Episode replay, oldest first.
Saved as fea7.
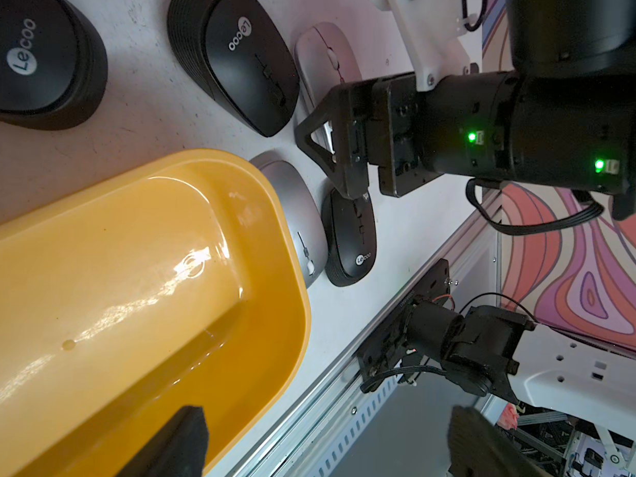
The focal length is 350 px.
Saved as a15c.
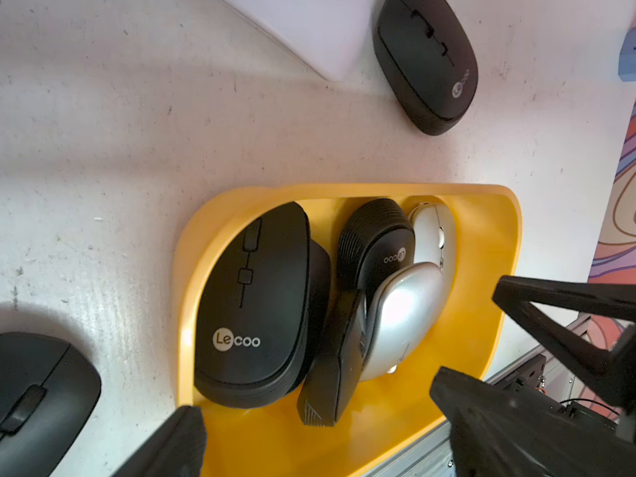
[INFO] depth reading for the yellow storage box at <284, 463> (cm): 21
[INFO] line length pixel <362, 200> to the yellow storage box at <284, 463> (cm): 16
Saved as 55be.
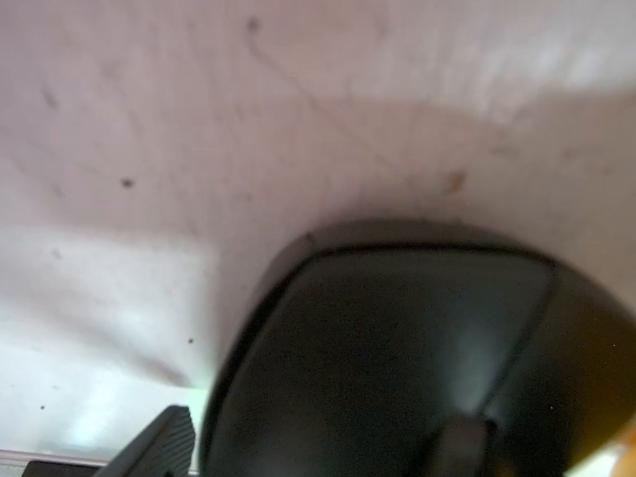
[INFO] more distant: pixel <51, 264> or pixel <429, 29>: pixel <51, 264>
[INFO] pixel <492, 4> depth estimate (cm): 3
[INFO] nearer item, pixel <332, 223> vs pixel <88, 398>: pixel <332, 223>
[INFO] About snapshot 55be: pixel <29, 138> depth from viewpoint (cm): 4
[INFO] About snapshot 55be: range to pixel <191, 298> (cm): 7
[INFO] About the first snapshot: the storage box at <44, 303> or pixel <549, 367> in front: storage box at <44, 303>
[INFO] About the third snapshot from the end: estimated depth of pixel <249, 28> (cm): 20
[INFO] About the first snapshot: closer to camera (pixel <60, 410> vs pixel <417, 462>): pixel <60, 410>
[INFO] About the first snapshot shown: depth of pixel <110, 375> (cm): 22
